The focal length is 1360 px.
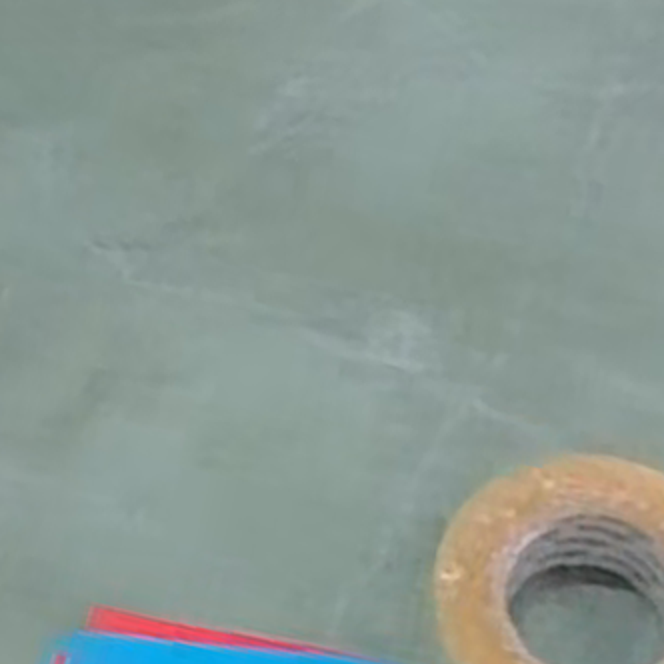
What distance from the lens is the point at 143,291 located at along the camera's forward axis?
2.502 feet

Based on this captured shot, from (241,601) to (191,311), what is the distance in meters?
0.174

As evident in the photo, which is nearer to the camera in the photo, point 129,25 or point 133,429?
point 133,429

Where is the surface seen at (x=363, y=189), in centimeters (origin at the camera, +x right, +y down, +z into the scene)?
(1.9, -8.7, 82.4)

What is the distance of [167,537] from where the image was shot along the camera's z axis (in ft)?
2.204

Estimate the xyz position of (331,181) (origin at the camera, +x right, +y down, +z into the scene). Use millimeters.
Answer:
(-1, -93, 827)

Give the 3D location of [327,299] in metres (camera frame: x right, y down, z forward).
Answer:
(-0.003, -0.019, 0.762)

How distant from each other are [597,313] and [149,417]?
252mm

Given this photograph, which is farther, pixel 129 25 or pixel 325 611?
pixel 129 25

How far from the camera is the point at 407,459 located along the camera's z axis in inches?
27.13

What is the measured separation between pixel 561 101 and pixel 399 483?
0.306 metres

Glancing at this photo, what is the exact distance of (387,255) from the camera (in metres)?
0.788

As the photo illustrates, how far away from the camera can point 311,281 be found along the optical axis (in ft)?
2.526

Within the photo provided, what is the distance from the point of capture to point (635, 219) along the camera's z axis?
798mm

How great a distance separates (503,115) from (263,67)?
0.531 feet

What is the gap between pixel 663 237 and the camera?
78.8 centimetres

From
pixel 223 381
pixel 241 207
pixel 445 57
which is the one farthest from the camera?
pixel 445 57

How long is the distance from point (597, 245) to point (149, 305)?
26.0 cm

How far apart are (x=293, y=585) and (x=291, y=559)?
13mm

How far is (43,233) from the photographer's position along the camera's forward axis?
792mm

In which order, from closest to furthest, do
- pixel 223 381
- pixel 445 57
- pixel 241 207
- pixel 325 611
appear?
pixel 325 611 < pixel 223 381 < pixel 241 207 < pixel 445 57

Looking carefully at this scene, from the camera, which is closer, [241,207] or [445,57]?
[241,207]

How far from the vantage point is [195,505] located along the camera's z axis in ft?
2.241
